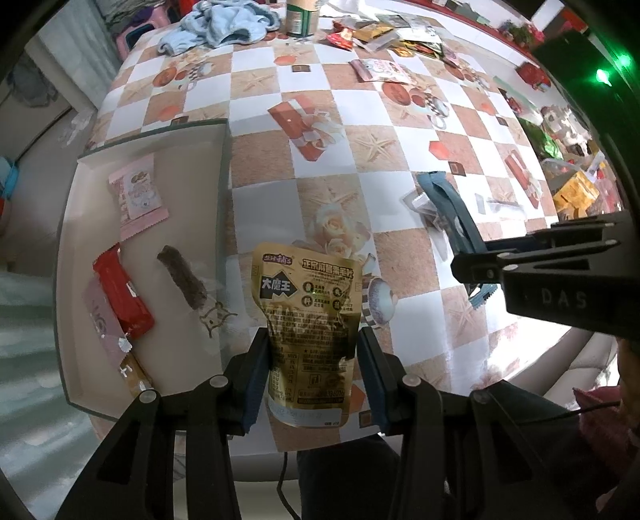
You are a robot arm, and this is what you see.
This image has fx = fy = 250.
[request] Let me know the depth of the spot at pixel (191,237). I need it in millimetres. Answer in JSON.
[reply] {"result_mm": 184}
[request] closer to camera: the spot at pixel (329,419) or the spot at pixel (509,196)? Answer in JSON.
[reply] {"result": "spot at pixel (329,419)"}
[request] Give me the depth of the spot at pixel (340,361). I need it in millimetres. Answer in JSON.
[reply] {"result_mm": 109}
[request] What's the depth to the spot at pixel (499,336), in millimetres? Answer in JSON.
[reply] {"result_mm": 203}
